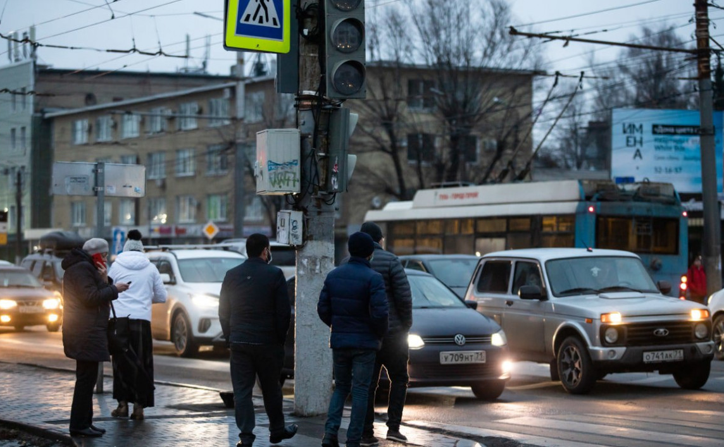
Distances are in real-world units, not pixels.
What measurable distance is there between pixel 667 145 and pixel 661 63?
25905 millimetres

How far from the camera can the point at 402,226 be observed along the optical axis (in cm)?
3046

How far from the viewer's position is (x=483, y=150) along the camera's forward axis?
47207 millimetres

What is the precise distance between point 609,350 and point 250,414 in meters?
5.75

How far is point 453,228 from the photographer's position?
28.1 meters

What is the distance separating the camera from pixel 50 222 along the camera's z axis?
76.0 m

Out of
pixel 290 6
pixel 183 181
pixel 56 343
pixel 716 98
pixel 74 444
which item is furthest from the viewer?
pixel 183 181

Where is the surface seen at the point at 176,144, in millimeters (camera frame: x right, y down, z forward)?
(-10783, -4608, 66168)

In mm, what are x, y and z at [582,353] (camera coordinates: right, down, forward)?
(2594, 1533, 13344)

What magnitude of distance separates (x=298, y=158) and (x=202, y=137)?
54.7m

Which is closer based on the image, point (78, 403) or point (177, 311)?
point (78, 403)

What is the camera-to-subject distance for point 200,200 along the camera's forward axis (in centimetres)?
6499

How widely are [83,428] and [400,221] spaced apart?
21690mm

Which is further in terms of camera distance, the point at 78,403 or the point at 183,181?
the point at 183,181

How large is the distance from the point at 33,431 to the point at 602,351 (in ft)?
21.5

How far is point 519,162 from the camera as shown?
51384mm

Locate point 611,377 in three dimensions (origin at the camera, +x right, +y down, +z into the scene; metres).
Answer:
(3.49, 2.16, 15.90)

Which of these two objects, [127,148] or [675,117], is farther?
[127,148]

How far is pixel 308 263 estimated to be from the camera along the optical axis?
10466 mm

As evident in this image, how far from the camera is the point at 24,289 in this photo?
26.4 m

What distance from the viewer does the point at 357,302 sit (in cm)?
819

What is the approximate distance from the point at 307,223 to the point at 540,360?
512cm

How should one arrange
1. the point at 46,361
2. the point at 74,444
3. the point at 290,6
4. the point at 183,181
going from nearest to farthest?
1. the point at 74,444
2. the point at 290,6
3. the point at 46,361
4. the point at 183,181
